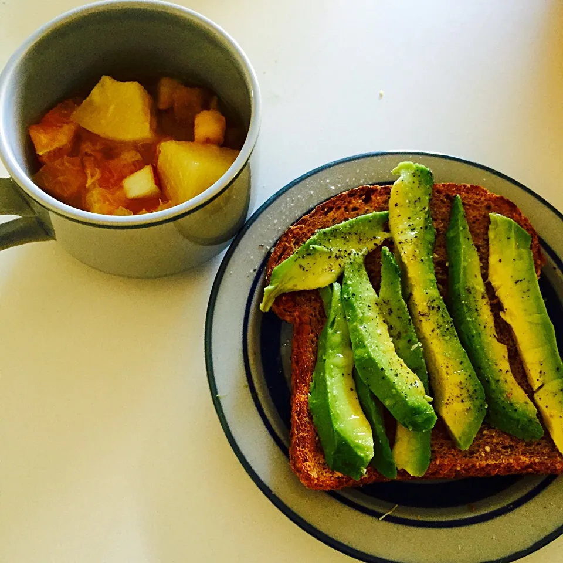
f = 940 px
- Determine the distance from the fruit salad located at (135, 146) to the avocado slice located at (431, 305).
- approx. 4.7 inches
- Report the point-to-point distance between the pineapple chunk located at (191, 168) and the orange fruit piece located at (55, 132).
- approx. 2.0 inches
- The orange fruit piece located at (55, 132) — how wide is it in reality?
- approx. 0.6 inches
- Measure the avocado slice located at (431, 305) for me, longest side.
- approx. 4.1 inches
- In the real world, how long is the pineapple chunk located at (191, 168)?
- approx. 1.1 inches
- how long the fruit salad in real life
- approx. 2.9 inches
